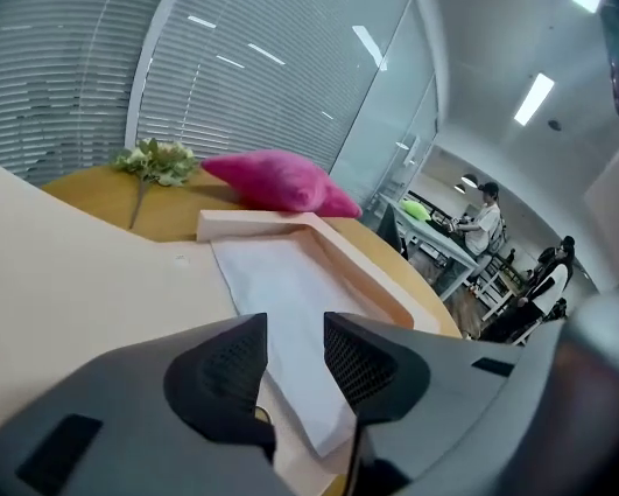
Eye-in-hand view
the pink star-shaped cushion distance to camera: 0.318m
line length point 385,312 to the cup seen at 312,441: Cup not visible
